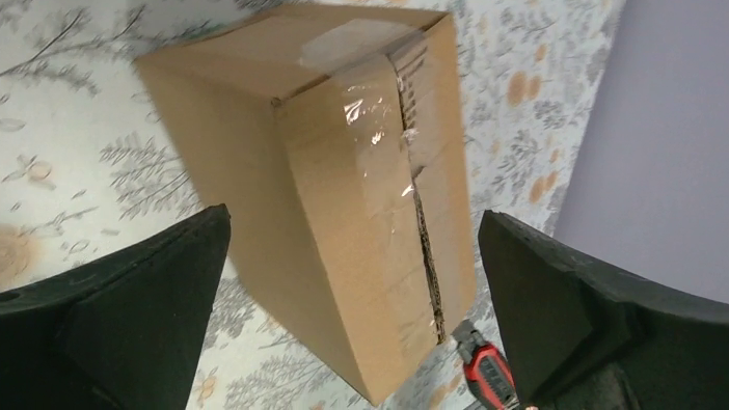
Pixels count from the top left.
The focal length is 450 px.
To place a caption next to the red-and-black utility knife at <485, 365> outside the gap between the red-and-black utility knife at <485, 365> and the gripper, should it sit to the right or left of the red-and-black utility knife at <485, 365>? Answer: right
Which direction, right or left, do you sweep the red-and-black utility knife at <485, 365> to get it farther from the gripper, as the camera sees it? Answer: right
